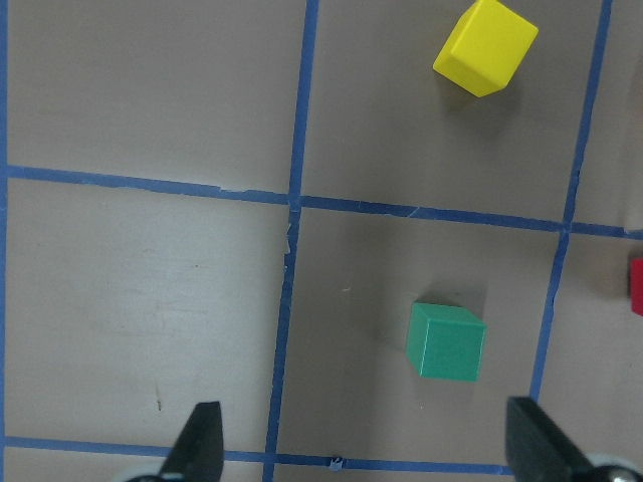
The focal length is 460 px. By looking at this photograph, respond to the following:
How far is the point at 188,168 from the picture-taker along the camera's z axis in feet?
1.260

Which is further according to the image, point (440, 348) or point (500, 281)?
point (500, 281)

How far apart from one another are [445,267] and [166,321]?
249 millimetres

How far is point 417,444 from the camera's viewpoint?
43.6 centimetres

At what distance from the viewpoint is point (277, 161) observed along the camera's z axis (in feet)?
1.272

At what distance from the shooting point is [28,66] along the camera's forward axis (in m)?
0.364

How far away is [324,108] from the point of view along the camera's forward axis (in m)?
0.383

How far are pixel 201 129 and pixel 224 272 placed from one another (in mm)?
121

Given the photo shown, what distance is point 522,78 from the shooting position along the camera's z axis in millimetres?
390

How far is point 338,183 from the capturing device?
0.394m

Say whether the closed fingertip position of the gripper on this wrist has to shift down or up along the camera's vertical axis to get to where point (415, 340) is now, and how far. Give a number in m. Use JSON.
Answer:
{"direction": "down", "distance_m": 0.027}

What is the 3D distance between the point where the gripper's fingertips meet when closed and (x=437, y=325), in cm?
22.1

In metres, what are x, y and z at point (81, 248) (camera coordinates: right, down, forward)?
(-0.204, 0.007, 0.388)

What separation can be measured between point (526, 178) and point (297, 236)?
0.205 meters

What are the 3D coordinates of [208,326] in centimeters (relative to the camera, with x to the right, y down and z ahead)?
(-10.3, 7.6, 40.6)

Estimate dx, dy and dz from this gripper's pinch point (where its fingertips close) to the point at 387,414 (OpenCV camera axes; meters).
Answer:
(0.045, 0.102, 0.269)

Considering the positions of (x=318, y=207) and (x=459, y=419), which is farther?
(x=459, y=419)

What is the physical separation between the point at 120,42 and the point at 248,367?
0.948 ft

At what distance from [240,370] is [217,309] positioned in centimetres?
5.9

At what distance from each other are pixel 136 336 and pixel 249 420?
12.6 cm

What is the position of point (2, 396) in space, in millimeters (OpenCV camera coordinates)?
(-283, 136, 404)

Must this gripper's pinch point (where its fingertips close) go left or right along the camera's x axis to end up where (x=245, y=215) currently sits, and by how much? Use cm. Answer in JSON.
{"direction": "left", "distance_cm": 8.0}

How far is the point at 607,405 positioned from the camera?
44.2 cm

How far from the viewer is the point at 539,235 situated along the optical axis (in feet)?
1.351

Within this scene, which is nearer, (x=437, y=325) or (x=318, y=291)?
(x=437, y=325)
